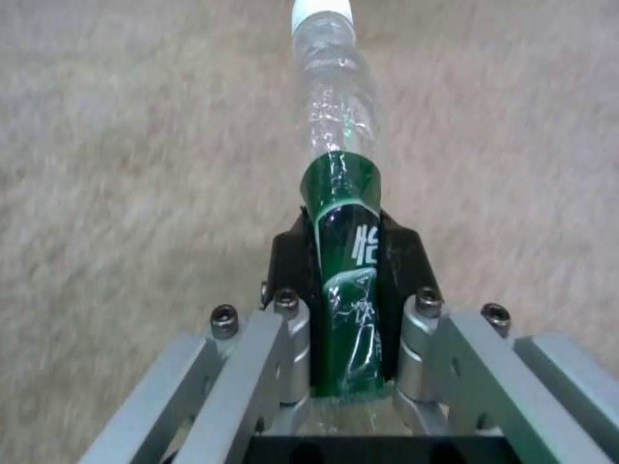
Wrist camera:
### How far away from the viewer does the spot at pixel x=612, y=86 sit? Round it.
Around 0.28 meters.

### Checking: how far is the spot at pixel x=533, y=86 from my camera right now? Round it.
Around 0.27 meters.

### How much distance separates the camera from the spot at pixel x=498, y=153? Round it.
Around 0.23 meters.

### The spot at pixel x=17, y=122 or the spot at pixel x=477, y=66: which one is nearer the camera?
The spot at pixel x=17, y=122.

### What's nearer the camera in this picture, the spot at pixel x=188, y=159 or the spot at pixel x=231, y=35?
The spot at pixel x=188, y=159.

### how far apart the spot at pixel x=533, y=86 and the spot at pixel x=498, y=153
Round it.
Around 0.08 meters.

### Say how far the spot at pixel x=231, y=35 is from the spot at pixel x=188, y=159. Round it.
Around 0.11 meters.

